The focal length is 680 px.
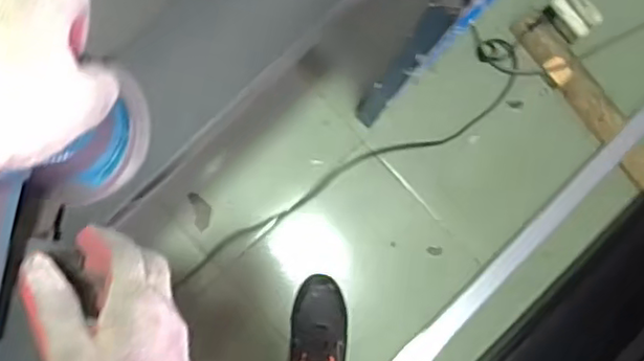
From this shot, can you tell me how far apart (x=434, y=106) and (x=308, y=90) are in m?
0.267

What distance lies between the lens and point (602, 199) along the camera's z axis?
4.672ft

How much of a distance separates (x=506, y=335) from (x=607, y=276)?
8.87 inches

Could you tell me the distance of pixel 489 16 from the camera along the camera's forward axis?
58.23 inches

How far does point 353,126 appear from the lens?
1.408 m

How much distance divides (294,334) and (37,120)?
0.982 meters

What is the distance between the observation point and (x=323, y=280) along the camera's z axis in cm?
131.9

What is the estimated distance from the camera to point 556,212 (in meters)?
1.382

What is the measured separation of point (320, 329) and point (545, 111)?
2.098 feet

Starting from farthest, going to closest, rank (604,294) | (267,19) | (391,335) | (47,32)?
1. (391,335)
2. (604,294)
3. (267,19)
4. (47,32)

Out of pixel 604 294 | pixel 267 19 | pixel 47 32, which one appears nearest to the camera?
pixel 47 32

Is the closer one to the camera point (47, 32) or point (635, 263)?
point (47, 32)

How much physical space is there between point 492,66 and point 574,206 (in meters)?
0.338

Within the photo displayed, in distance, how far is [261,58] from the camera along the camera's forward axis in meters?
0.582

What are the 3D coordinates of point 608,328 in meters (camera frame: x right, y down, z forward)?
(0.508, 0.261, 1.184)

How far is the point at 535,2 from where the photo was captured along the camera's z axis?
4.886 feet

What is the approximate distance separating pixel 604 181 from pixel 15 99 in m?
1.325

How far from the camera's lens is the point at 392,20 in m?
1.337

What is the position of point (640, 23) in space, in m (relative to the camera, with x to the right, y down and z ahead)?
(0.702, -0.346, 1.466)

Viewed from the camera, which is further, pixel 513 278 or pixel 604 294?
pixel 513 278

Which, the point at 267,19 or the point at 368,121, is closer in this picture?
the point at 267,19

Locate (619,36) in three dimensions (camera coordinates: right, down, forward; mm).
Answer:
(655, -318, 1466)

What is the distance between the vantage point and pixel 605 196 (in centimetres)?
142.4
